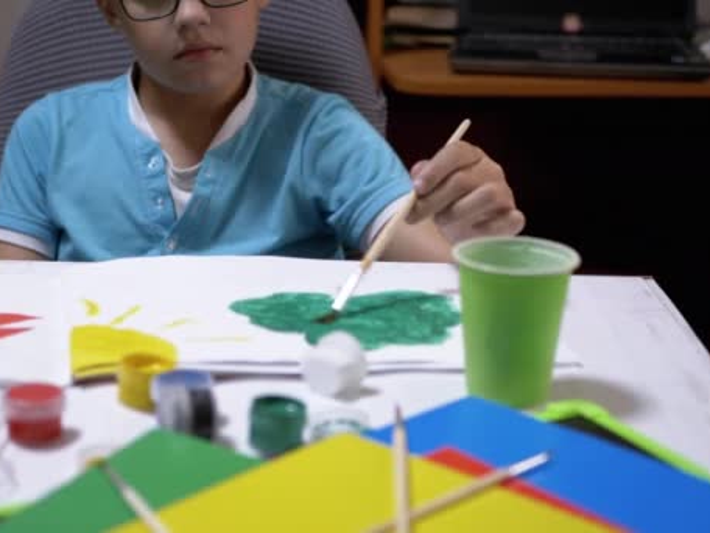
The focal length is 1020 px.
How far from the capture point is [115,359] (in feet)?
2.27

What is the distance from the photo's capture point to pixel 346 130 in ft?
3.93

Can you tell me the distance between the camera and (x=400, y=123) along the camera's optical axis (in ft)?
6.53

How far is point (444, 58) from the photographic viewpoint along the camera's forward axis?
1779mm

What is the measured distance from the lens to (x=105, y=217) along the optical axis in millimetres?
1160

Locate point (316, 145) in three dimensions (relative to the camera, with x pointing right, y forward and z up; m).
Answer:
(-0.04, 1.19, 0.14)

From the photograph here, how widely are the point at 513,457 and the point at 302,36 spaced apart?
902mm

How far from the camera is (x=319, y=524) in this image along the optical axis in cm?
48

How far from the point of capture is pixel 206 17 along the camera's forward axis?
3.48 ft

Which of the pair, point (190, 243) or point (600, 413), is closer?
point (600, 413)

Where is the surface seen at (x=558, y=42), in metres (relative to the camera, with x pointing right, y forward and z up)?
(0.34, 1.74, 0.38)

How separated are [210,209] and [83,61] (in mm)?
361

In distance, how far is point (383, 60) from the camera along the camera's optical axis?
5.78ft

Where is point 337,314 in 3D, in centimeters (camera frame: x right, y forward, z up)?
(-1, 79, -4)

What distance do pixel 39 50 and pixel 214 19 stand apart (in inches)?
15.5

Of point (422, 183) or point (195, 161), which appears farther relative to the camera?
point (195, 161)

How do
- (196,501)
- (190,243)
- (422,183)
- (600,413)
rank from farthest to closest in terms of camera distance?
(190,243)
(422,183)
(600,413)
(196,501)

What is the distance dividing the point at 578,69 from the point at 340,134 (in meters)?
0.58

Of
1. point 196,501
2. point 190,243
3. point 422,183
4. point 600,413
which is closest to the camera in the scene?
point 196,501

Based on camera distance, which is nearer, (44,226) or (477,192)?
(477,192)

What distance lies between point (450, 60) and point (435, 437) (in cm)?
115

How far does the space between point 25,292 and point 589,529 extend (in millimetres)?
532

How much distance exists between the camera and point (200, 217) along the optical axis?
113 centimetres
